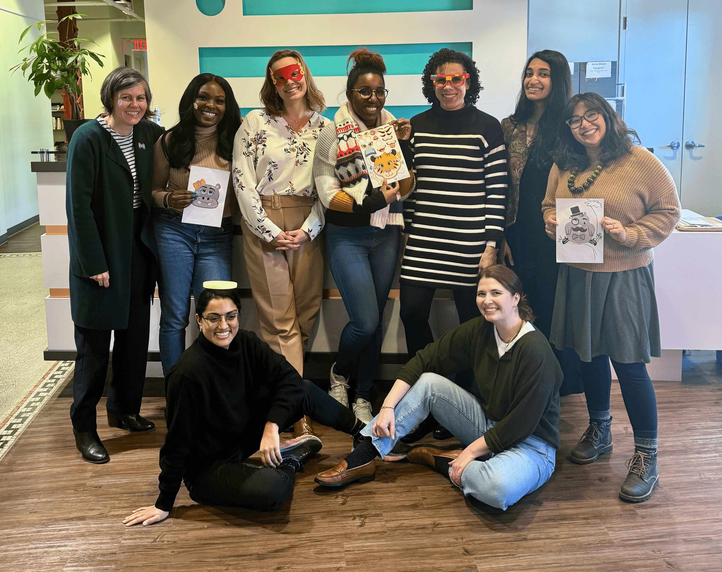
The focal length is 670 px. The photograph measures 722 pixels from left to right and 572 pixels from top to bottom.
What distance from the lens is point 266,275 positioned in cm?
292

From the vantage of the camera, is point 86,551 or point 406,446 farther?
point 406,446

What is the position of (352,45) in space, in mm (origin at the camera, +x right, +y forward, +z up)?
(-72, 5395, 1945)

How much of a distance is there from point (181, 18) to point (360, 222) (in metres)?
3.41

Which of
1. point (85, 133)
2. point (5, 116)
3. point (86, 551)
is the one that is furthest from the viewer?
point (5, 116)

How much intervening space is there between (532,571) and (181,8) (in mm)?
4844

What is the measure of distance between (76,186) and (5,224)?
20.1 ft

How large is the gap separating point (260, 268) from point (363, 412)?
31.2 inches

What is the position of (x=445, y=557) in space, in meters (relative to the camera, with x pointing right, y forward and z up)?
(0.27, 2.10, -0.85)

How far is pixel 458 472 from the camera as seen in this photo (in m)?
2.36

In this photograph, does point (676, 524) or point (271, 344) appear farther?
point (271, 344)

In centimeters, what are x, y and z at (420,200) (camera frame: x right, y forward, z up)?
(25, 275, 35)

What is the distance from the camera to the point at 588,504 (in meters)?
2.39

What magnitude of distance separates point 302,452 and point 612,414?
4.90ft

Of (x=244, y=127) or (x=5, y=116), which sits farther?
(x=5, y=116)

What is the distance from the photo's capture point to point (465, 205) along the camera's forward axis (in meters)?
2.69

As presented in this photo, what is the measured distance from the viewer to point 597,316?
252 centimetres

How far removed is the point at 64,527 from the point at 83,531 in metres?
0.08

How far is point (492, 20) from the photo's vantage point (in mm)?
5301

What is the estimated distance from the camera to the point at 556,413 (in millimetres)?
2439

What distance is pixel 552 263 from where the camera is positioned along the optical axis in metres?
2.73

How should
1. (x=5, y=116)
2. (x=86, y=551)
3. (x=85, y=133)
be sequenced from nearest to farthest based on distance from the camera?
1. (x=86, y=551)
2. (x=85, y=133)
3. (x=5, y=116)

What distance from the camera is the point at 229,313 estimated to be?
7.48ft
